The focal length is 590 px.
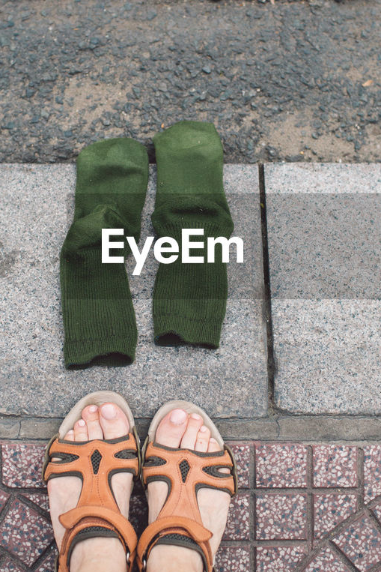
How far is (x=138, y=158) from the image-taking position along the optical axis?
2276 millimetres

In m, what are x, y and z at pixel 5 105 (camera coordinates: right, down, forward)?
(-0.74, -0.72, 2.28)

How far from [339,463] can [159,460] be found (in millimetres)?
628

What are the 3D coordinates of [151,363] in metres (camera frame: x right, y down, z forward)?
(-0.15, 0.28, 2.20)

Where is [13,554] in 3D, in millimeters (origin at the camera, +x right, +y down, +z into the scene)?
(-607, 910, 2054)

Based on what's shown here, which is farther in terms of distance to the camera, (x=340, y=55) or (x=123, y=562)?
(x=340, y=55)

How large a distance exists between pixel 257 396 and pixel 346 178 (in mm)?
902

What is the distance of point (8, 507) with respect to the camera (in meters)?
2.08

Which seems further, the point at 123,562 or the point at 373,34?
the point at 373,34

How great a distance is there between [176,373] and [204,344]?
0.15 metres

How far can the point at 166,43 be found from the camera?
233cm

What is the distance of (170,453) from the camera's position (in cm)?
210

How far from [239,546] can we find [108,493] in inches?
19.0

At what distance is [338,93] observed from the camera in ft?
7.68

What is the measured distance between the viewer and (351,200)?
2.30 metres

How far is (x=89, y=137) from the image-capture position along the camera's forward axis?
7.53ft

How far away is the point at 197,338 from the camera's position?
216 centimetres

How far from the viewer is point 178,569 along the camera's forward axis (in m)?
1.91

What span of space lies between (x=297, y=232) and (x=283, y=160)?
30 cm

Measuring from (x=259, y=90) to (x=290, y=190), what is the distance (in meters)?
0.43
